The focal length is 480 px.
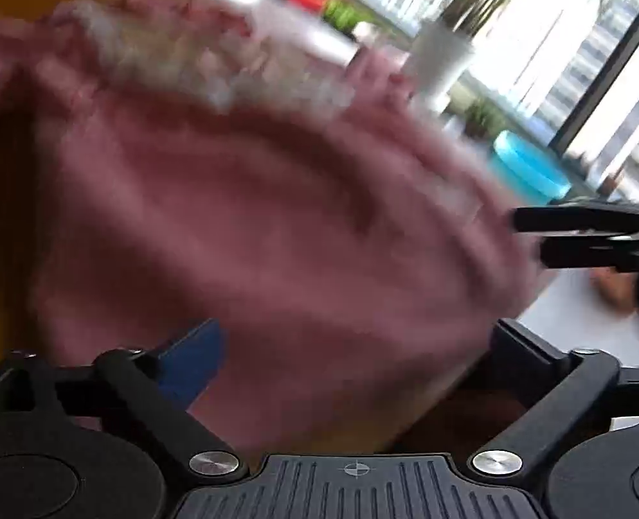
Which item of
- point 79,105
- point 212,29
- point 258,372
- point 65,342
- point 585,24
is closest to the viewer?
point 65,342

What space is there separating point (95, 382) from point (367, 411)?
0.473 feet

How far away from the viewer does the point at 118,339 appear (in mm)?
170

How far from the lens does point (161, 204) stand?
23.6 cm

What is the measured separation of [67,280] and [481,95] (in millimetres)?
2221

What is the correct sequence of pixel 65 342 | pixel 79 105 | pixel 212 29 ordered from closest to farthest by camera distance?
pixel 65 342, pixel 79 105, pixel 212 29

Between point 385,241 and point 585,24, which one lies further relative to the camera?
point 585,24

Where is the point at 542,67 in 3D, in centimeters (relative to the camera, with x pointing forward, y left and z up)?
(199.8, -107.0, 90.7)

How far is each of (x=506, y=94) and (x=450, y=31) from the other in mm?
470

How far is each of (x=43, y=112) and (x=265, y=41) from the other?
27.2 centimetres

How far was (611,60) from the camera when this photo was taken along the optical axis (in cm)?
174.4

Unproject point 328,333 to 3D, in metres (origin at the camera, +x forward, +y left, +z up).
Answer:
(0.213, -0.004, -0.033)

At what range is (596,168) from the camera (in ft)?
6.511

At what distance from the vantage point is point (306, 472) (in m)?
0.060

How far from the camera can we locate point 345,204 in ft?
0.960

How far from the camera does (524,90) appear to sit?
2.103m

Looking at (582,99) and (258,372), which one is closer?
(258,372)

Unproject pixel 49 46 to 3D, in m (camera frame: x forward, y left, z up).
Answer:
(0.277, 0.194, 0.143)

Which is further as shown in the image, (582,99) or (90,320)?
(582,99)

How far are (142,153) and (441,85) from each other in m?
2.094

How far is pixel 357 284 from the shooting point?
25.7 centimetres

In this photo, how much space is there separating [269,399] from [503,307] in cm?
18.8

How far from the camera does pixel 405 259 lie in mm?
286
